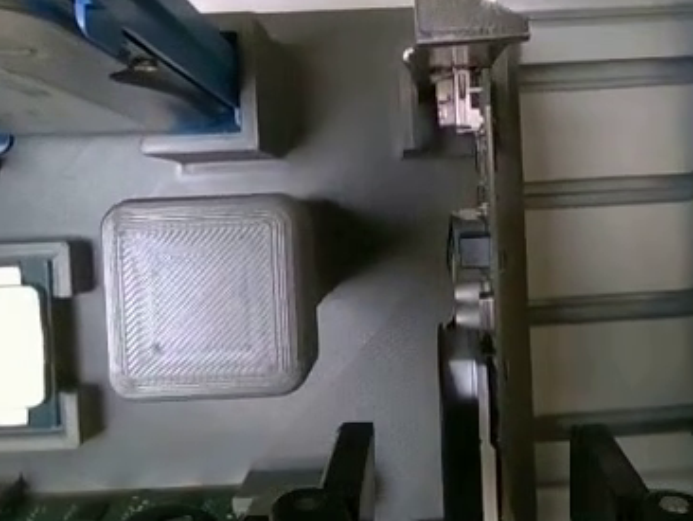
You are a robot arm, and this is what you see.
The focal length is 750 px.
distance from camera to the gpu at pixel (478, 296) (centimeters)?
16.9 centimeters
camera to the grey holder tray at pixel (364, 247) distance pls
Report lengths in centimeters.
24.5 centimeters
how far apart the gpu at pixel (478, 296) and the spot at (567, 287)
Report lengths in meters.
0.089 meters
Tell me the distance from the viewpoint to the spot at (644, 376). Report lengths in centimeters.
24.6 centimeters
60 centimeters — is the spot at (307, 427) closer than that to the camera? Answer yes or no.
yes
